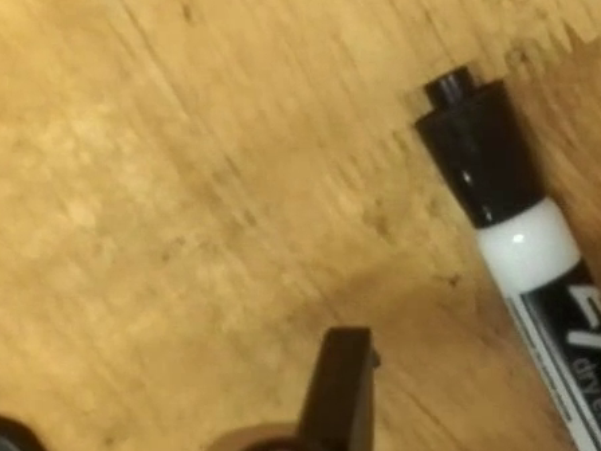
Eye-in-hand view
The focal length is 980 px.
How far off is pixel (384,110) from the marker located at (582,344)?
5.8cm
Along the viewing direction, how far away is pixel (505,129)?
17.3cm
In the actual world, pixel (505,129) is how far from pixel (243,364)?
7.4cm
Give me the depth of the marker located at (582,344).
17.4cm
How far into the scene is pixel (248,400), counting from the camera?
20.8cm
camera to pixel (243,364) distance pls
20.7cm
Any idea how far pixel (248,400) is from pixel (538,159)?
7.8cm
